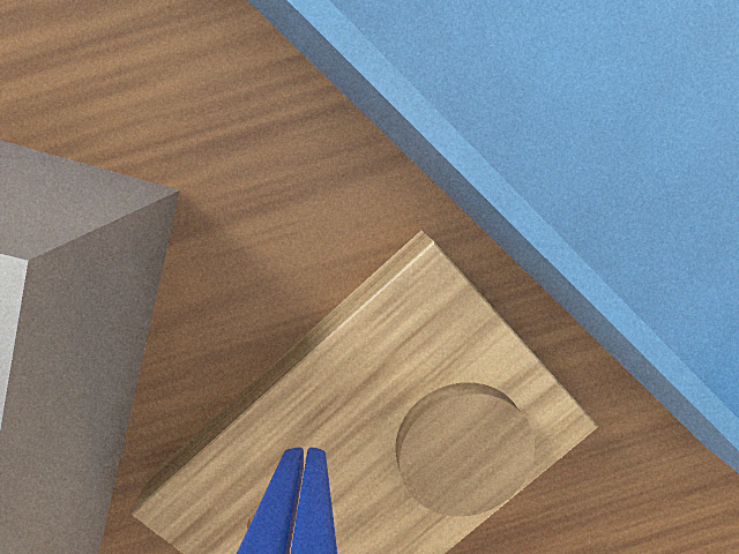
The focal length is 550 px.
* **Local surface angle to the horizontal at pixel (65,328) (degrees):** 90°
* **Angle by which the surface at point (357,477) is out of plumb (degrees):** 90°
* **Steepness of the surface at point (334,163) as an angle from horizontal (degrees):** 0°
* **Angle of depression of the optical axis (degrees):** 74°
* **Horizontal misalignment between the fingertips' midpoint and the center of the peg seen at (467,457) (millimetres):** 48 mm
